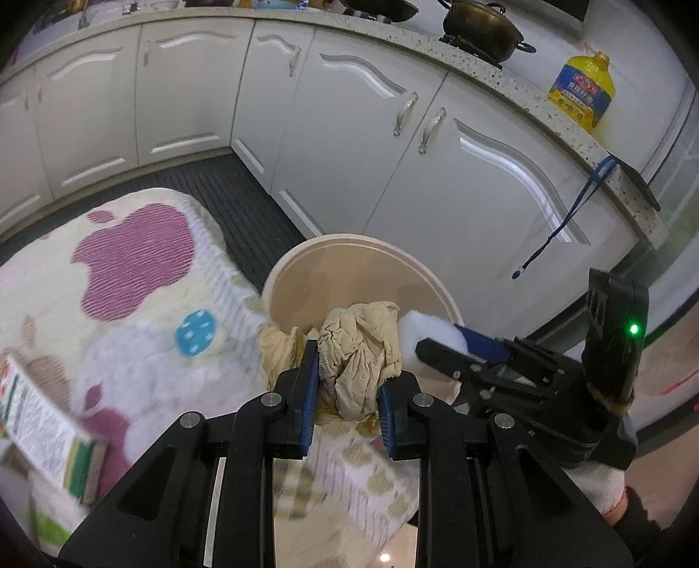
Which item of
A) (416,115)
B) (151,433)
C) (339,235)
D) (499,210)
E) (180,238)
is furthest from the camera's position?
(416,115)

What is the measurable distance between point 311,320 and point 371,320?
1.325 feet

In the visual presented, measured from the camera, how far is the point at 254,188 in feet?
3.431

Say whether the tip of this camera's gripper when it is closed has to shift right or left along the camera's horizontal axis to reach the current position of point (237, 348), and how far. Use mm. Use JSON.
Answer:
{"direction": "left", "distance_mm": 74}

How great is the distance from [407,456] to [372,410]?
3.2 cm

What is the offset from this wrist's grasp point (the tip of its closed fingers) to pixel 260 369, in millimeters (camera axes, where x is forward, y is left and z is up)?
(37, 57, -21)

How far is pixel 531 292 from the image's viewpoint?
414 mm

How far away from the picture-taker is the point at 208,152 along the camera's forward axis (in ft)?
3.489

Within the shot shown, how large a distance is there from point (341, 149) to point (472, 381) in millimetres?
645

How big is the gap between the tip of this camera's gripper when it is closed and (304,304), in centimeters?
31.3

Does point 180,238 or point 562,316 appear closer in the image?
point 180,238

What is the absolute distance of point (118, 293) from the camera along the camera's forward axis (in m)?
0.155

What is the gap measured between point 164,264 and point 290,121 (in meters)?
0.751

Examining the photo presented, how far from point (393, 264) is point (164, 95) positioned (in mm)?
1112

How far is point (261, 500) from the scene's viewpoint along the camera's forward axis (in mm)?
41

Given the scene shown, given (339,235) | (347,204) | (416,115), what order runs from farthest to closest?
(347,204)
(416,115)
(339,235)

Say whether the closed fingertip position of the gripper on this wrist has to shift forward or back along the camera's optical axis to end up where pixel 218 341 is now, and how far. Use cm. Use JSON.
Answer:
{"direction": "forward", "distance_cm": 3.6}

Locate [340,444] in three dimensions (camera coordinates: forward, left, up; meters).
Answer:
(0.155, 0.004, -0.103)

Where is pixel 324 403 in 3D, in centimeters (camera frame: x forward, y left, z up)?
(10.3, 0.9, -4.8)

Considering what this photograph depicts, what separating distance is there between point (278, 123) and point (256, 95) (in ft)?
0.724

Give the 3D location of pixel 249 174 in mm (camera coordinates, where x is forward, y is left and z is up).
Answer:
(1098, 442, 511)

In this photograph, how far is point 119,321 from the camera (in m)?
0.144

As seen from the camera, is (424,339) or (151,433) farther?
(424,339)

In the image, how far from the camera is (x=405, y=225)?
58.4 centimetres

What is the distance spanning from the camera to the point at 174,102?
74.0cm

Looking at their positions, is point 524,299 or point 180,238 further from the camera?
point 524,299

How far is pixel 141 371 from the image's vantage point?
134 millimetres
